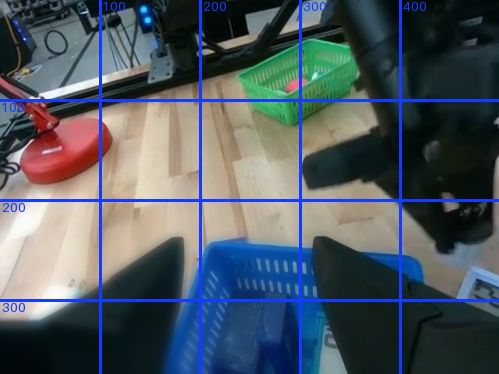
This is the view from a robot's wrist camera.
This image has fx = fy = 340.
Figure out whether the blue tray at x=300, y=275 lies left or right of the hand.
Right, as far as I can tell.

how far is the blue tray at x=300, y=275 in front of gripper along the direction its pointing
12.6 cm along the approach axis.

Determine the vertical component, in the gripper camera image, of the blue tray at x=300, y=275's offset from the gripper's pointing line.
9.6 cm down in the tool frame.

